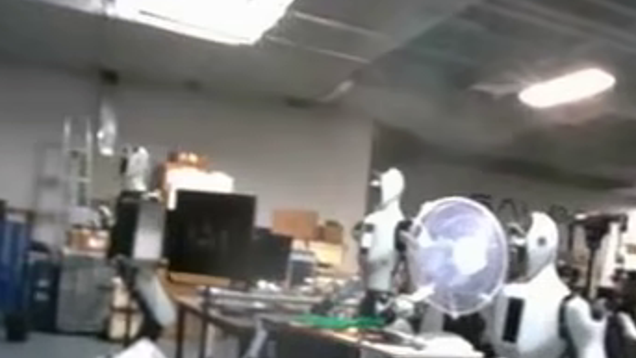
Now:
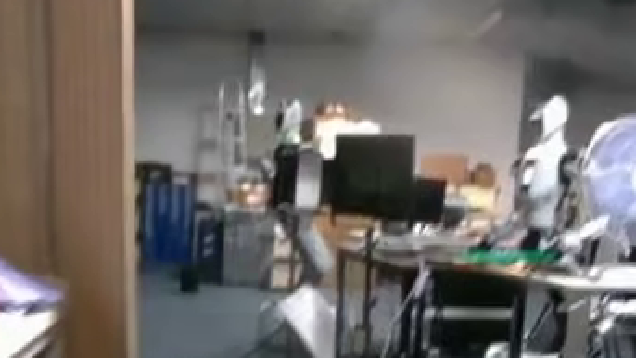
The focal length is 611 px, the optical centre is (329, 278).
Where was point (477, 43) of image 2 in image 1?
[329, 108]
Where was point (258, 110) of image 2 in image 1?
[107, 151]
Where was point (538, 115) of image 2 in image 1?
[378, 183]
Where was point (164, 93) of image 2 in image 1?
[2, 124]
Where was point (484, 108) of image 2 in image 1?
[334, 169]
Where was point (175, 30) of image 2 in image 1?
[20, 61]
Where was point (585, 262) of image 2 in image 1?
[413, 329]
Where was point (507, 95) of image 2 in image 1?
[355, 158]
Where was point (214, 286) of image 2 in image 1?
[46, 334]
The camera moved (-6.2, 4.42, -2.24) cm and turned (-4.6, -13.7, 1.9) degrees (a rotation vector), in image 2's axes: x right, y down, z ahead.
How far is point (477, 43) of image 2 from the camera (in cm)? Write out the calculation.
Same point in image 1: (329, 108)
Lens distortion: small
With the camera's turn undone = (329, 108) rotated by (4.6, 13.7, -1.9) degrees = (473, 45)
Disparity in x = 473 - 477 = -4 px, too small to triangulate
Depth by eye ≈ 743.1 cm
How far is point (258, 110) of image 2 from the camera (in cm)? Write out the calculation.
Same point in image 1: (107, 151)
Lens distortion: small
With the camera's turn undone = (107, 151) rotated by (4.6, 13.7, -1.9) degrees = (255, 112)
Disparity in x = 255 - 258 = -3 px, too small to triangulate
Depth by eye ≈ 770.6 cm
